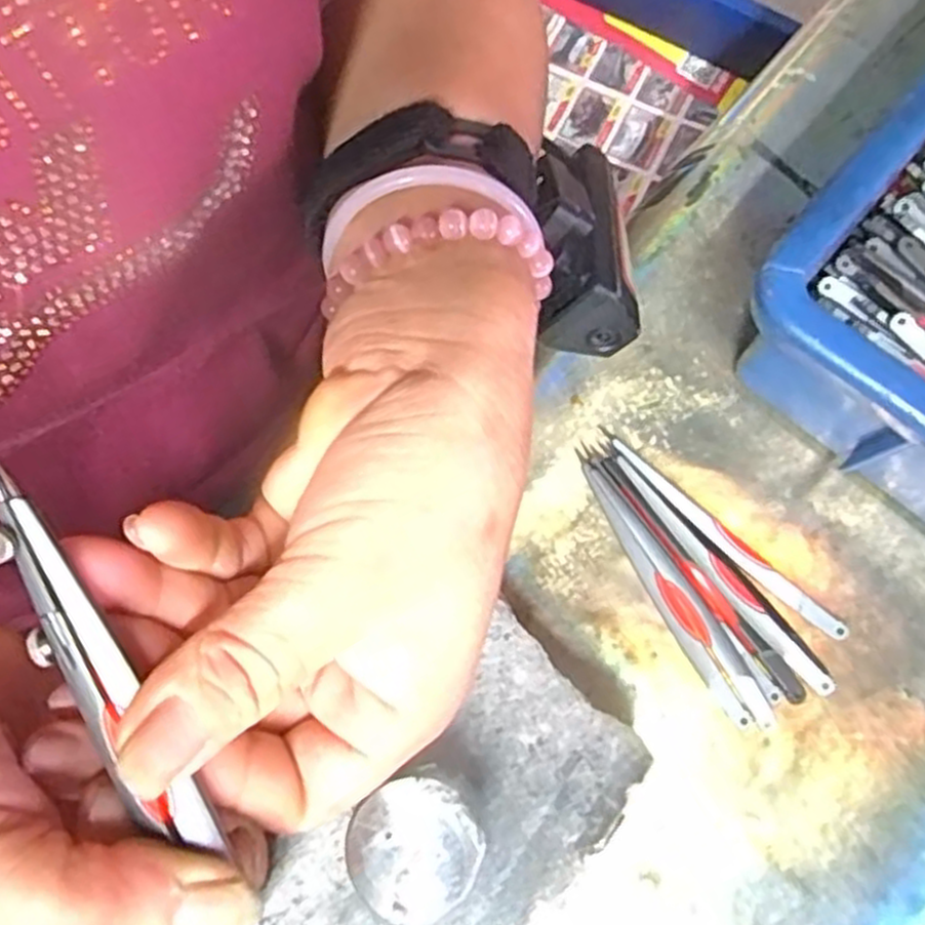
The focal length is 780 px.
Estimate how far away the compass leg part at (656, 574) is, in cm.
27.1
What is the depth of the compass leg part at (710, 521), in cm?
27.7
